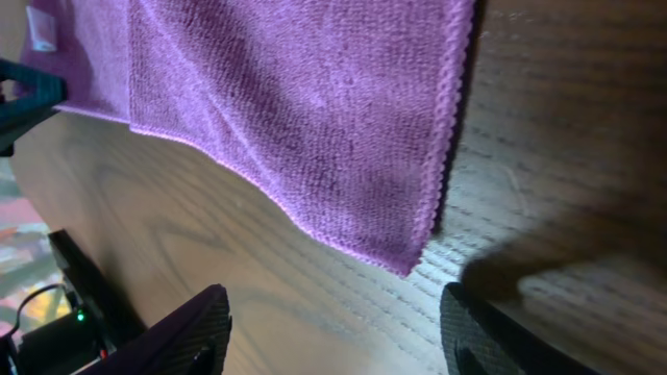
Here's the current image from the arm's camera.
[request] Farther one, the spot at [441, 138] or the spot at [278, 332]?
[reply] spot at [278, 332]
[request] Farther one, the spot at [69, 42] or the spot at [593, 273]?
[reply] spot at [69, 42]
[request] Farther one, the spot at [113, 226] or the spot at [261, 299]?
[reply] spot at [113, 226]
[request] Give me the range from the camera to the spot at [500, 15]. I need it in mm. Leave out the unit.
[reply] 70
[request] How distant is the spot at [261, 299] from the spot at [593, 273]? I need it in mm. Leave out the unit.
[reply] 143
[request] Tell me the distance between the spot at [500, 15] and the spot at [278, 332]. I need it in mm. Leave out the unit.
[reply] 162
